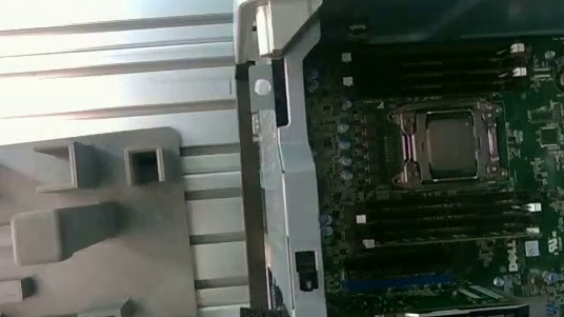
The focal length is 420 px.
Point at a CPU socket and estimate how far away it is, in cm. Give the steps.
Position in the image: (446, 144)
Endpoints: (402, 147), (497, 139)
Apparent span = sqrt((497 - 402)**2 + (147 - 139)**2) = 95 px
True span ~ 8.4 cm
Depth = focal length * true span / apparent span = 420 * 8.4 / 95 = 37.1 cm
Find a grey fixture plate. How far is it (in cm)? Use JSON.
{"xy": [61, 258], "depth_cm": 22.7}
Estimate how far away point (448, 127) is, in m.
0.355
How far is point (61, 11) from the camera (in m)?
0.378
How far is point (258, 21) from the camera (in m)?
0.220
